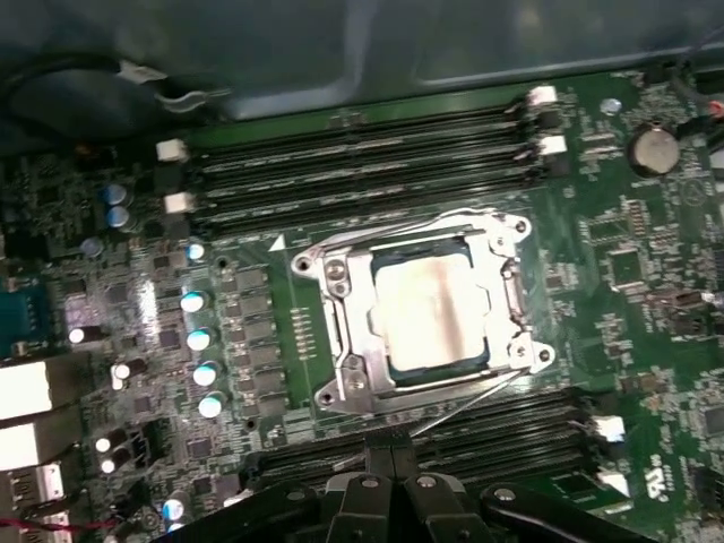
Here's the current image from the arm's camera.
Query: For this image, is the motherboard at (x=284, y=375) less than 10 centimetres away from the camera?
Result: no
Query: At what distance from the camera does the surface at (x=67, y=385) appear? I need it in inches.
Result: 6.4 inches
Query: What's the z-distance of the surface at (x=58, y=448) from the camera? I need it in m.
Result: 0.159 metres
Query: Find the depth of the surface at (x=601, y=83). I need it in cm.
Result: 19.9 centimetres
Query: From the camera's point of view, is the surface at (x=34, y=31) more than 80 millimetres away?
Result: yes
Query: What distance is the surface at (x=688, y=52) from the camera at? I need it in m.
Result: 0.197 metres
